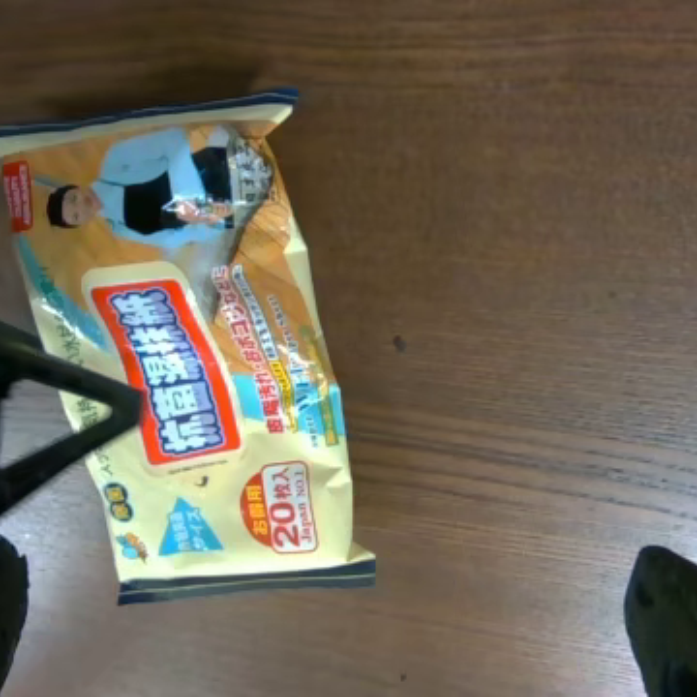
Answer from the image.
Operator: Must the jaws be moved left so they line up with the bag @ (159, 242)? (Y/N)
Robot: Y
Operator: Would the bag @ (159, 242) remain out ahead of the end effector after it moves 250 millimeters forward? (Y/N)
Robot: N
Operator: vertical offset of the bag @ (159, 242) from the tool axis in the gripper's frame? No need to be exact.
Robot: up 5 millimeters
